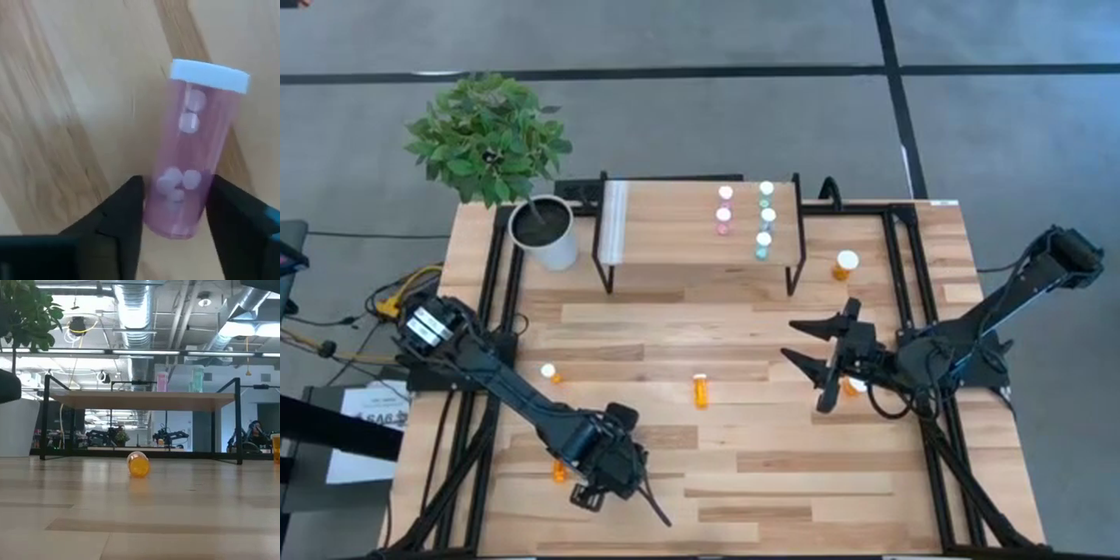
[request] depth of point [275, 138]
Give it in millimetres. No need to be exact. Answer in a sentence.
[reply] Relative to the camera, point [275, 138] sits at a depth of 98 millimeters.
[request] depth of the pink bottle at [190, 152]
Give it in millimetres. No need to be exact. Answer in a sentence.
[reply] Relative to the camera, the pink bottle at [190, 152] sits at a depth of 85 millimeters.
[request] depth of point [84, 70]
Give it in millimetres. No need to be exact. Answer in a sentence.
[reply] Relative to the camera, point [84, 70] sits at a depth of 97 millimeters.
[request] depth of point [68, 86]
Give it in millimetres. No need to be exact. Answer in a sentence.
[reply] Relative to the camera, point [68, 86] sits at a depth of 98 millimeters.
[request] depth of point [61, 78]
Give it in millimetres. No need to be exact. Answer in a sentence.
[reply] Relative to the camera, point [61, 78] sits at a depth of 98 millimeters.
